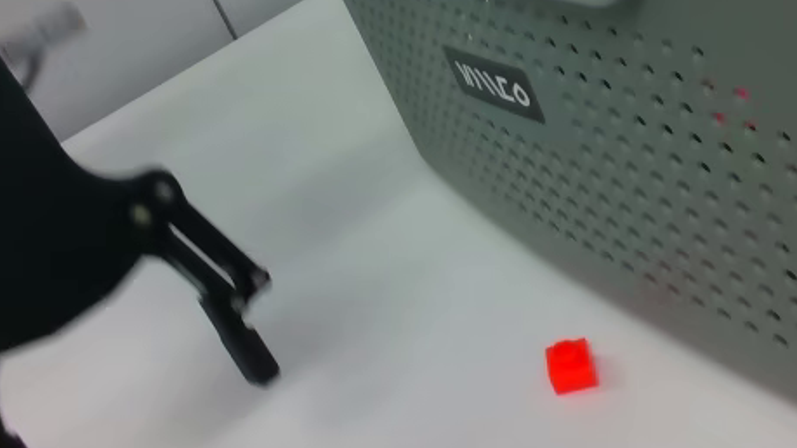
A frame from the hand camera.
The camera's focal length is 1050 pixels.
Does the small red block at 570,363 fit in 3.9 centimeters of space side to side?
Yes
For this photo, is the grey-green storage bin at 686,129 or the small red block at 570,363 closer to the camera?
grey-green storage bin
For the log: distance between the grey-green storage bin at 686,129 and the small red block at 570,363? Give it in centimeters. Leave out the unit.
12.7
